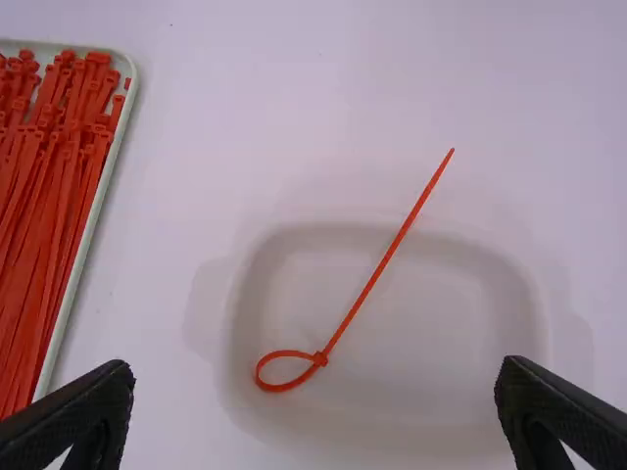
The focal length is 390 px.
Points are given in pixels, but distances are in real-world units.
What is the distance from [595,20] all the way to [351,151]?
246 mm

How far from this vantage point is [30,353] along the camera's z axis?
258 mm

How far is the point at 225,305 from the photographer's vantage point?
0.232 meters

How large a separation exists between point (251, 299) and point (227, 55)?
218 millimetres

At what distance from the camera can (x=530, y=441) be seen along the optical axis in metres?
0.082

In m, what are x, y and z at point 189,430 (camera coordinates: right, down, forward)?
(-0.082, 0.125, 0.251)

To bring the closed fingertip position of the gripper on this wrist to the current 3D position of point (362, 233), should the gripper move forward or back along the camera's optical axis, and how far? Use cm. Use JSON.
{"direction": "forward", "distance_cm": 16.1}

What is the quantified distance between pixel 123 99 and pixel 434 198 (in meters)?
0.259

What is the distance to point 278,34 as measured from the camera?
13.24 inches

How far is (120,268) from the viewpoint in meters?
0.282

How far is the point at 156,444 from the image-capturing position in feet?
0.818

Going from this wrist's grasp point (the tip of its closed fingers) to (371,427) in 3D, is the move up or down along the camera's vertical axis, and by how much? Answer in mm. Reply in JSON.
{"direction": "down", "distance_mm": 84}

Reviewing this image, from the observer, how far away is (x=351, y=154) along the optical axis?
0.301m

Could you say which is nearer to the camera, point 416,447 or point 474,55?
point 416,447

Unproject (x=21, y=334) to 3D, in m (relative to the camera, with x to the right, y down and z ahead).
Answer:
(-0.203, 0.066, 0.263)

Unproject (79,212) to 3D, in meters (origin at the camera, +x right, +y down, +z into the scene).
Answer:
(-0.173, -0.020, 0.281)

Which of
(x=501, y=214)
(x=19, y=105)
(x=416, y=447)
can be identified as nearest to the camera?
(x=416, y=447)

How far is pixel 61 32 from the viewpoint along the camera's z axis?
346 millimetres

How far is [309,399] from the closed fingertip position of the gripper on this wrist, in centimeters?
16.9

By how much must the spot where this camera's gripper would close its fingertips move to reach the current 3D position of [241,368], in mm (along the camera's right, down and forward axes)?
(-46, 45, 141)

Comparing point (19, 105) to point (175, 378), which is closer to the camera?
point (175, 378)

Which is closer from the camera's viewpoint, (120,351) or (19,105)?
(120,351)

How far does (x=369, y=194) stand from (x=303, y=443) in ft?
0.581

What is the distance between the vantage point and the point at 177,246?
286 millimetres

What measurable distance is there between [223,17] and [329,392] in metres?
0.328

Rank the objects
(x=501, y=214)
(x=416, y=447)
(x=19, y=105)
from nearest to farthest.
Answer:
(x=416, y=447) → (x=501, y=214) → (x=19, y=105)

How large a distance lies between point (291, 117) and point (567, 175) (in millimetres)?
218
